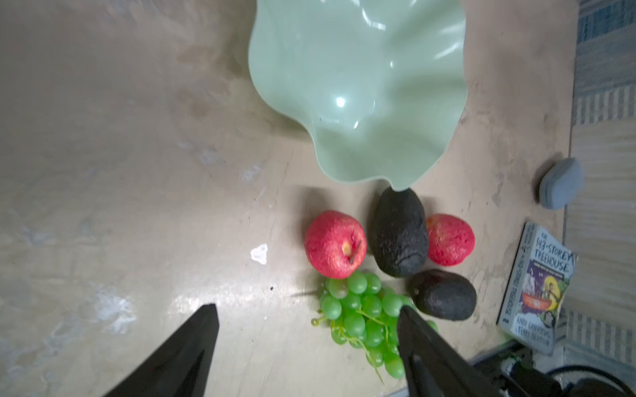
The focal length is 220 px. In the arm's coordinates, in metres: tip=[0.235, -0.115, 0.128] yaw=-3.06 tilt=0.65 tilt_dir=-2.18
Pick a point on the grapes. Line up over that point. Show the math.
Grapes: at (358, 319)
Where the gripper would land: (246, 256)
Gap right in the image ≈ 0.090 m
Gap up in the image ≈ -0.054 m
Image right, in the arm's axes = (cos(yaw), sin(yaw)) = (cos(-3.06), sin(-3.06)) = (-0.997, -0.082)
Image up, in the arm's axes = (-sin(yaw), cos(yaw)) = (0.082, -0.997)
Move = gap right × image right + gap up × image up = 0.090 × (-0.997, -0.082) + (-0.054) × (0.082, -0.997) = (-0.094, 0.046) m
New position = tip + move = (0.235, -0.115) + (-0.094, 0.046) = (0.141, -0.069) m
Distance to move = √((-0.094)² + 0.046²) = 0.105 m
Already lined up (within 0.02 m)? 0.105 ≥ 0.02, so no
